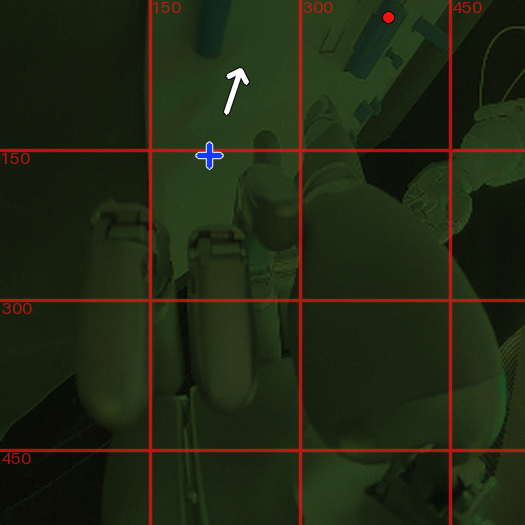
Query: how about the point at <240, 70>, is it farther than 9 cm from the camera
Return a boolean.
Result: True
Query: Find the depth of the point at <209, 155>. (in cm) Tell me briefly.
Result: Close to 19.0 cm.
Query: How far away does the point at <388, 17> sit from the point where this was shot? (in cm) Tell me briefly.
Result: Close to 12.8 cm.
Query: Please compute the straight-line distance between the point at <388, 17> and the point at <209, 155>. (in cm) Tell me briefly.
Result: Best guess: 15.9 cm.
